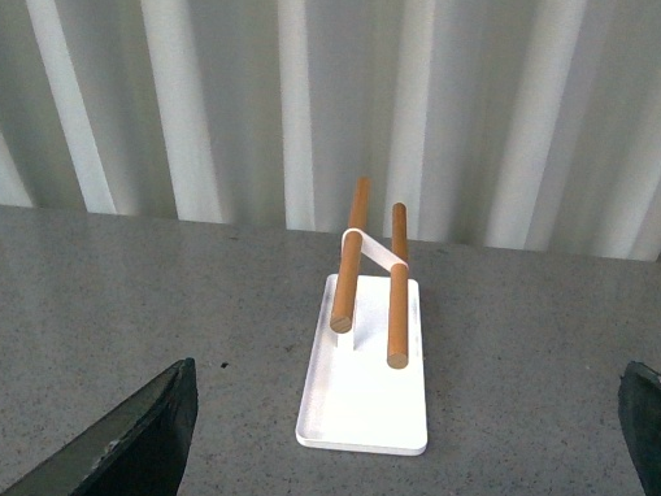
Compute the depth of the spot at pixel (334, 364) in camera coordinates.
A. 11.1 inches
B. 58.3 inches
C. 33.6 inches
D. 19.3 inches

D

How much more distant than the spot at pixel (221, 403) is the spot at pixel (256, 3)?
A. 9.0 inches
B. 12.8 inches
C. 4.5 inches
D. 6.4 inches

D

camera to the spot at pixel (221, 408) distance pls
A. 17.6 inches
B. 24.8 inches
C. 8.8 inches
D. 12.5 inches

A

